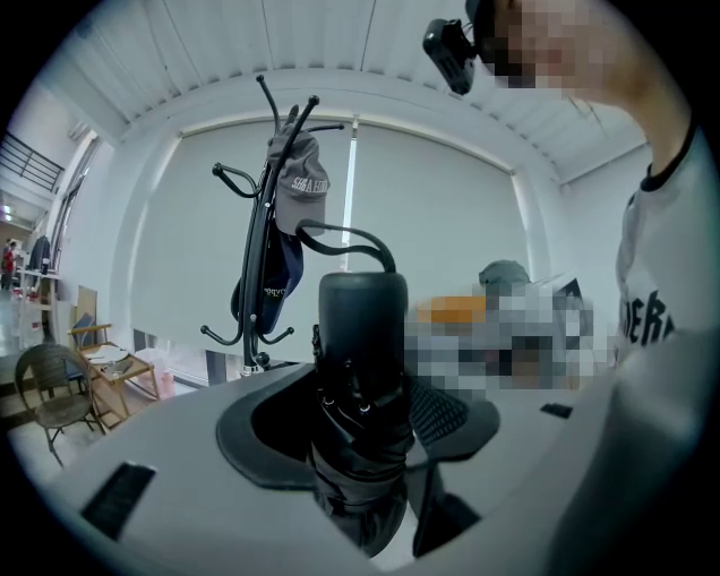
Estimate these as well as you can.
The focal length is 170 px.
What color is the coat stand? Black
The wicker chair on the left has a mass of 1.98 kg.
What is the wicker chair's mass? 1.98 kg
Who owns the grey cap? I can't tell from the photo who owns the grey cap.
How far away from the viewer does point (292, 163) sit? About 28.4 centimeters.
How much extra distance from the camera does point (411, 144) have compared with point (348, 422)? About 105.2 centimeters.
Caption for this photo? Caps on a stand in a white-walled room
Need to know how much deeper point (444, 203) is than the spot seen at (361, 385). About 104.3 centimeters.
